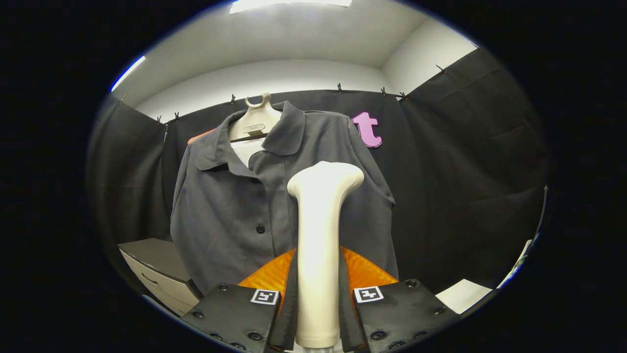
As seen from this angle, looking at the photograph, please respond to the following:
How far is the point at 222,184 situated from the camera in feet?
0.86

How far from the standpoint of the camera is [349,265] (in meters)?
0.10

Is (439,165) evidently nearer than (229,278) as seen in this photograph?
No

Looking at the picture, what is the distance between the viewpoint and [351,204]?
0.892ft

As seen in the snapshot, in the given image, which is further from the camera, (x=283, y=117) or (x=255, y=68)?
(x=255, y=68)

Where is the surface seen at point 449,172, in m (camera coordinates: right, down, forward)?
(0.845, -0.078, 0.769)

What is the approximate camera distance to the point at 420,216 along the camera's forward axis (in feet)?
3.06

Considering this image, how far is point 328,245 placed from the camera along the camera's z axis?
0.366ft

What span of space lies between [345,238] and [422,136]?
114.6cm

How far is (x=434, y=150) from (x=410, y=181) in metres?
0.31

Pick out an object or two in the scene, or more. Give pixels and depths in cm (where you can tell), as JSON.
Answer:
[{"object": "button placket", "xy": [259, 229], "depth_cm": 25.2}, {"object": "pale hanger", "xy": [254, 120]}, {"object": "drawer", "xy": [155, 276]}, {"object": "grey button-front shirt", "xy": [229, 205], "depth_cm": 25.7}, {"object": "cream garment steamer", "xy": [318, 235], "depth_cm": 11.8}]

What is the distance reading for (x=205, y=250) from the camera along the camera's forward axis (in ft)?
0.76

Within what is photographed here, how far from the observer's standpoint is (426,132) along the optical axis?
0.94 meters

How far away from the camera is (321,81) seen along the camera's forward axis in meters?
1.41

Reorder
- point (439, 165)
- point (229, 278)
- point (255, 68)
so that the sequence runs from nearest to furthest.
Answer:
point (229, 278)
point (439, 165)
point (255, 68)

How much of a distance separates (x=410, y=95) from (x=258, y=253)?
5.206 ft

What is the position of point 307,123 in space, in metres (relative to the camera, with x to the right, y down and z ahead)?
(-0.021, -0.144, 0.320)

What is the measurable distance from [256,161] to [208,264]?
26.3 cm
